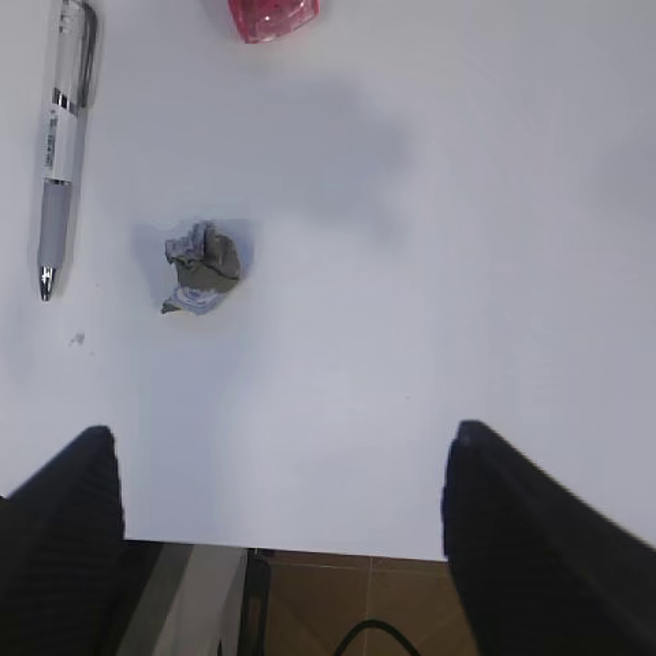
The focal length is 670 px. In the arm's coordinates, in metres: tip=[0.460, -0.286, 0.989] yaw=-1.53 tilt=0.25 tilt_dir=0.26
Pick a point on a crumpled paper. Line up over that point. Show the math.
Crumpled paper: pixel (198, 267)
Spot straight below the gripper: (292, 279)
Gap right in the picture: about -0.041 m
Gap up in the picture: about 0.009 m
Picture right, in the arm's axes = (cos(yaw), sin(yaw)) = (cos(-1.53), sin(-1.53)) = (0.041, -0.999)
Picture up, in the arm's axes = (-sin(yaw), cos(yaw)) = (0.999, 0.041)
Move = gap right * picture right + gap up * picture up = -0.041 * (0.041, -0.999) + 0.009 * (0.999, 0.041) = (0.007, 0.041) m
Target = tip + move = (0.460, -0.286) + (0.007, 0.041) = (0.467, -0.245) m
Length of the move = sqrt(0.007^2 + 0.041^2) = 0.042 m
Already lined up (within 0.02 m)? 0.042 >= 0.02, so no
